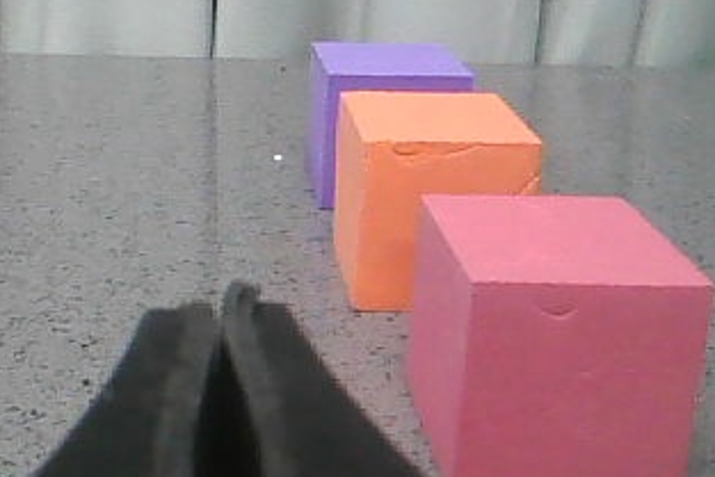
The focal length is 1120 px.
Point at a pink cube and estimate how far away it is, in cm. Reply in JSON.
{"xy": [560, 318], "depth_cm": 27.2}
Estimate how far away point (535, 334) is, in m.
0.27
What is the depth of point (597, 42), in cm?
72.7
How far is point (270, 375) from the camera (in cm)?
10.1
